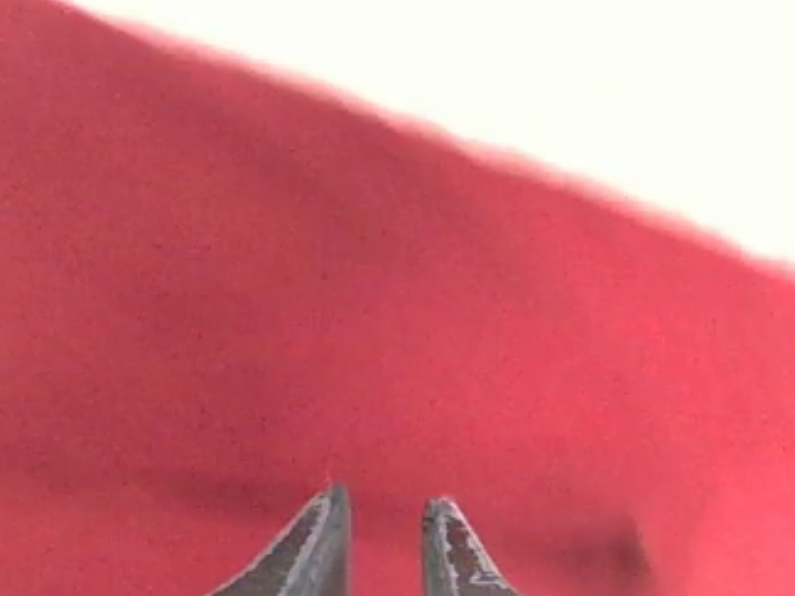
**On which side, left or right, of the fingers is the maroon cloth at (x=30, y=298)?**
left

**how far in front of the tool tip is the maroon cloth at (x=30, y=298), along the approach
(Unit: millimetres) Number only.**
68

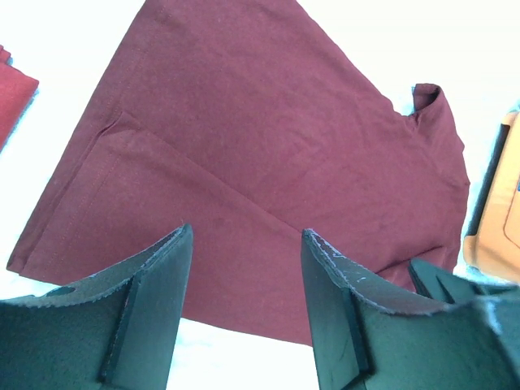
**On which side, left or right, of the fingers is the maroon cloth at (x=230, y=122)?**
left

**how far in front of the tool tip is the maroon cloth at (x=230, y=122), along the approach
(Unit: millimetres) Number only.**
171

